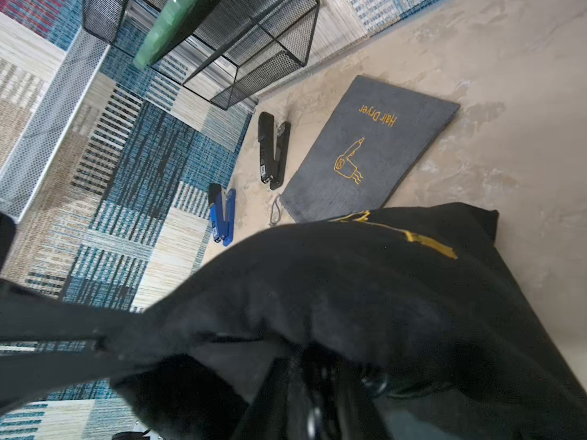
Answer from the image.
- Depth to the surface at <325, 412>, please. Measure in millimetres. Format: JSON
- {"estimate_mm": 76}
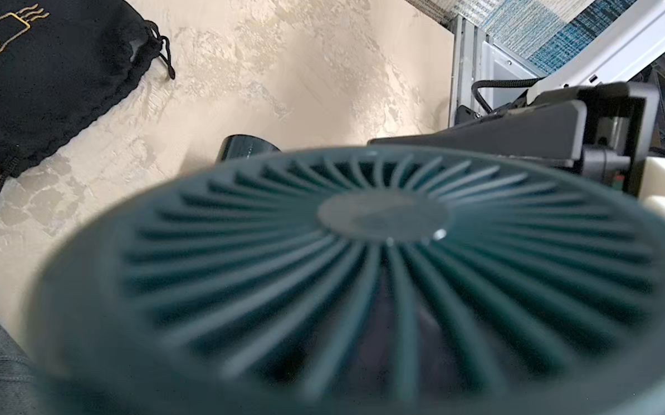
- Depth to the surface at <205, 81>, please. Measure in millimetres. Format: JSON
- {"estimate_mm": 441}
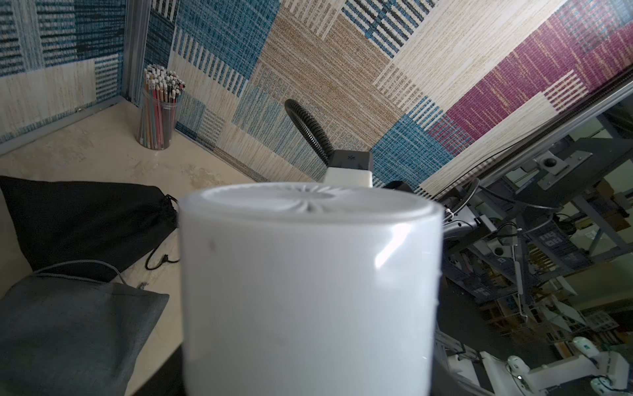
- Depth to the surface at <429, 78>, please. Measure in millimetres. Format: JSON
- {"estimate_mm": 558}
